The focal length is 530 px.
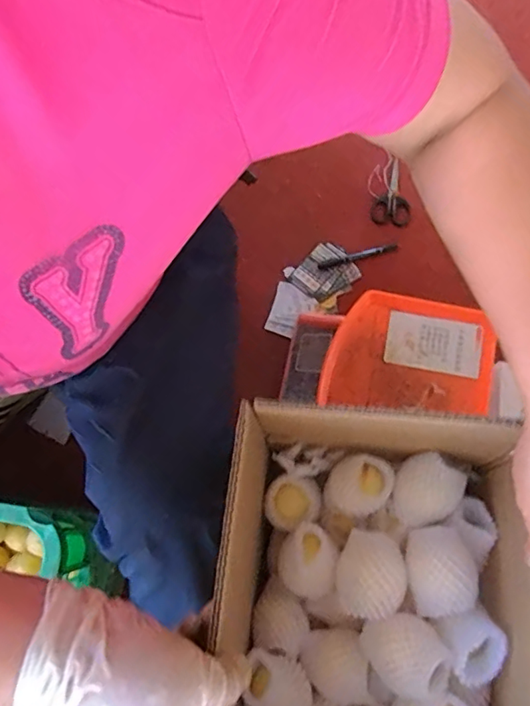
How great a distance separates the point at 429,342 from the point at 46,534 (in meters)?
0.50

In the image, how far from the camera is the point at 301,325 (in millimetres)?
788

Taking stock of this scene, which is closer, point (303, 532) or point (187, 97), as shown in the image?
point (187, 97)

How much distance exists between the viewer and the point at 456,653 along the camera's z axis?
1.249 ft

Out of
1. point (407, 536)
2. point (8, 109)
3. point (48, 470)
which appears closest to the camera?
point (8, 109)

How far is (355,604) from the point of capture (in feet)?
1.33

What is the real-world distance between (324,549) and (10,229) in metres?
0.33

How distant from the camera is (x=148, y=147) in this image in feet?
0.78

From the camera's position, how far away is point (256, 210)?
0.87 metres

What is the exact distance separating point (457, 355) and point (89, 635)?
565 mm

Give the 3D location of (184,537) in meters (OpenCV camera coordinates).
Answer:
(-0.061, 0.142, 0.407)

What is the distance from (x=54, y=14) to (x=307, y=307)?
0.66 metres

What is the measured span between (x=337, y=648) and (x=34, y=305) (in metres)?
0.35

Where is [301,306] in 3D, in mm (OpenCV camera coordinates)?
(56, -72, 825)

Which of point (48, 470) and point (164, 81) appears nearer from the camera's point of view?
point (164, 81)

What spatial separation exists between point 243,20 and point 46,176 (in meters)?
0.10

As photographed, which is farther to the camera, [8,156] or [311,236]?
[311,236]

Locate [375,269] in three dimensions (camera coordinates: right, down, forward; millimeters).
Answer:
(173, -131, 829)

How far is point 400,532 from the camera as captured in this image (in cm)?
43.7

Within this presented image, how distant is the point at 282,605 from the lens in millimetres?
446

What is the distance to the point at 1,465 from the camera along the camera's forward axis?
30.27 inches

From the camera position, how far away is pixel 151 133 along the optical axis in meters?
0.23

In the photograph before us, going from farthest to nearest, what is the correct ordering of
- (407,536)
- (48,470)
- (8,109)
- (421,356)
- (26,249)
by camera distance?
(48,470) > (421,356) > (407,536) > (26,249) > (8,109)
